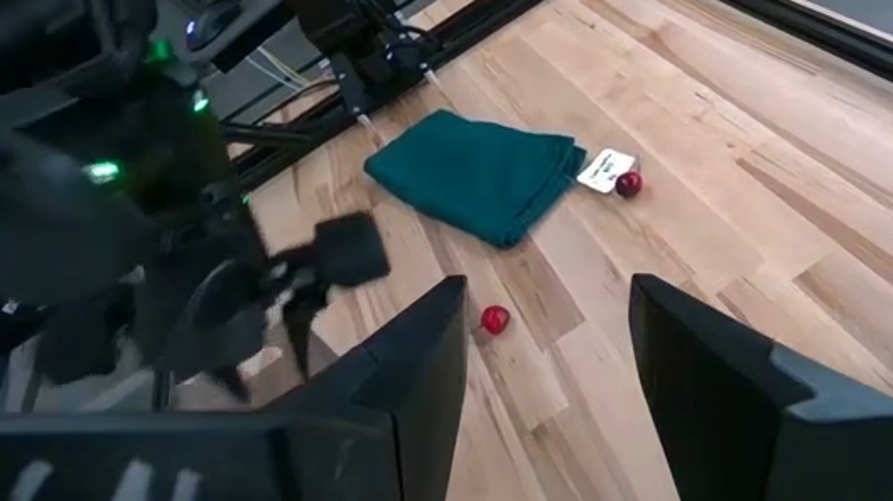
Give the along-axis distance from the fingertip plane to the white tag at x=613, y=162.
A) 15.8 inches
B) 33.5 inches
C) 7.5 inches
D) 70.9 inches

A)

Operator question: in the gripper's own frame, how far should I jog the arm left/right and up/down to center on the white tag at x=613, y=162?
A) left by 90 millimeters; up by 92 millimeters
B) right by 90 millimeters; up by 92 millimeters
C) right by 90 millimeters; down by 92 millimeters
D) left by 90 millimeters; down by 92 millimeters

C)

